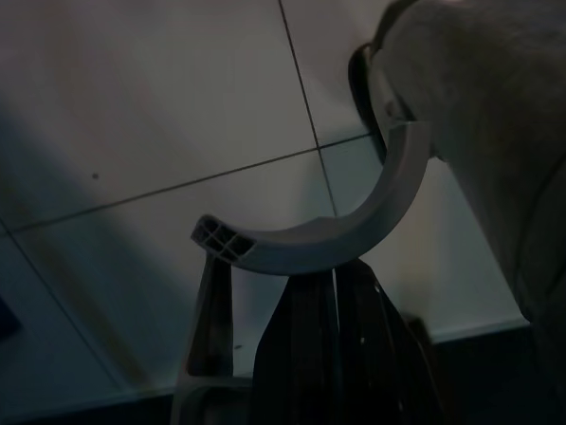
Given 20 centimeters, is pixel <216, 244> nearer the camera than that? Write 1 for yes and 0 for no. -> 1
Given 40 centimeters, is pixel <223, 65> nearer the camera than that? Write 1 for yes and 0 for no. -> 0
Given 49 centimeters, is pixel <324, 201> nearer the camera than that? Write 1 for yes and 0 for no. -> 0
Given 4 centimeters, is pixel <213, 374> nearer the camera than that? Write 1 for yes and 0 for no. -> 0
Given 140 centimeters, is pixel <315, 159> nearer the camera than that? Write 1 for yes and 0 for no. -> 1
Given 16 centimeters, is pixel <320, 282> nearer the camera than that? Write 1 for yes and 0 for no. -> 1
